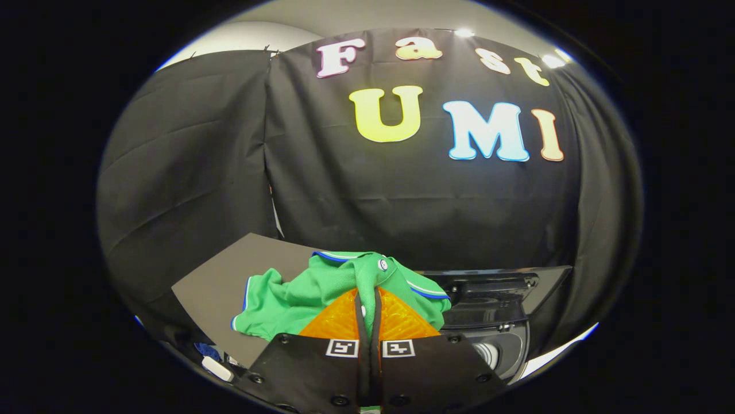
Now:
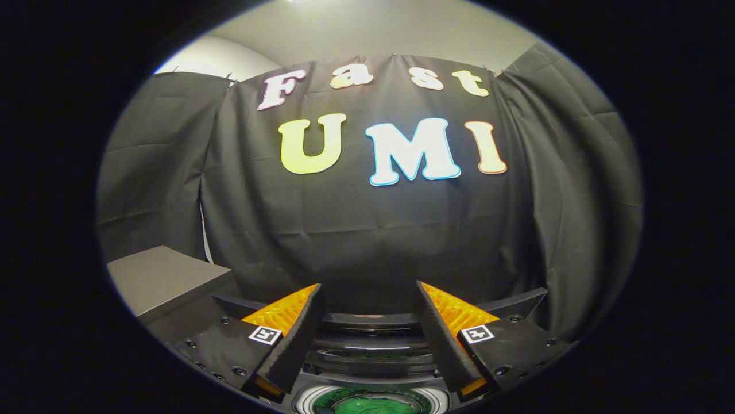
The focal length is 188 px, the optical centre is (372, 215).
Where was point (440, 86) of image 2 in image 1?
[507, 70]
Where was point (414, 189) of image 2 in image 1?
[487, 166]
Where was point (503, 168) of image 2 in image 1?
[560, 156]
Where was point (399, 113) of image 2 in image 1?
[474, 92]
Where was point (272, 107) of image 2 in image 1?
[335, 75]
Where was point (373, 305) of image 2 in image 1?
[438, 265]
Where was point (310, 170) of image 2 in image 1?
[390, 139]
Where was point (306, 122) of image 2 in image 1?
[380, 91]
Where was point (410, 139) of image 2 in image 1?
[486, 119]
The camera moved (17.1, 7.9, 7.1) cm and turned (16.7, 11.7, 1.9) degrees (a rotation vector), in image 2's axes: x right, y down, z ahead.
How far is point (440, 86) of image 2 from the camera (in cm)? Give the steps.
In image 1: (507, 70)
Lens distortion: too large to triangulate
Estimated depth ≈ 65.9 cm
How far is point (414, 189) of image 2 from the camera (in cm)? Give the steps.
In image 1: (487, 166)
Lens distortion: too large to triangulate
Estimated depth ≈ 69.3 cm
